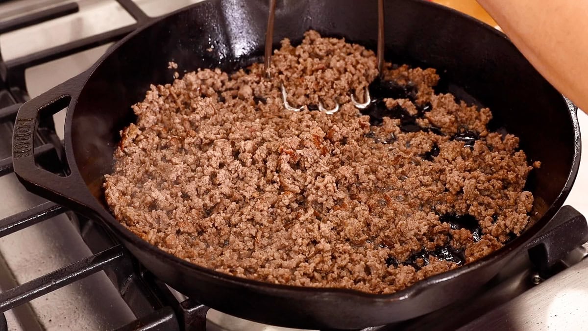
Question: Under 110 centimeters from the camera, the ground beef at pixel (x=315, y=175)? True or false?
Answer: true

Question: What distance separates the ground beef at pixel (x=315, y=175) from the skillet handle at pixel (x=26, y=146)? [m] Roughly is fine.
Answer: 0.18 meters

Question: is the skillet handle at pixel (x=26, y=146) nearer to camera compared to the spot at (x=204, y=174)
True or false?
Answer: true

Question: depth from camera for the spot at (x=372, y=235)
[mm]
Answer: 543 millimeters

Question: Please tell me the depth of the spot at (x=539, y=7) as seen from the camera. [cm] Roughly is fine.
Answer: 45 centimeters

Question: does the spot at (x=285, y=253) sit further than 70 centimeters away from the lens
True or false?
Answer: false

